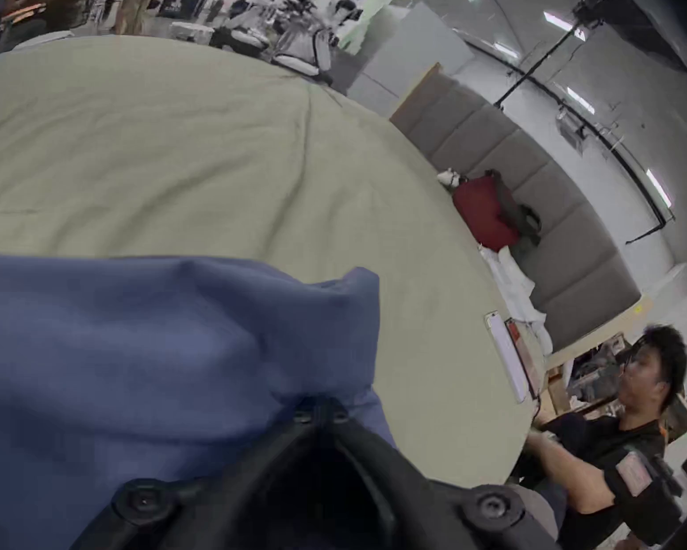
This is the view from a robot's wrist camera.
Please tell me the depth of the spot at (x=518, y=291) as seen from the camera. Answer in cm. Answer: Estimated at 55.7 cm.
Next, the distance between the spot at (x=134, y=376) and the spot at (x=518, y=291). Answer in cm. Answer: Estimated: 72.8 cm.
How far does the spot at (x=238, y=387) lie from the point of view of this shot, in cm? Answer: Close to 11.0 cm.
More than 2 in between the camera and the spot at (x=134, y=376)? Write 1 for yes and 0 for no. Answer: 1
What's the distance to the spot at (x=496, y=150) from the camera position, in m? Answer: Approximately 0.675 m.
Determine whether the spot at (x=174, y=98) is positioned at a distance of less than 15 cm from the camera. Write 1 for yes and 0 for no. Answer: 0
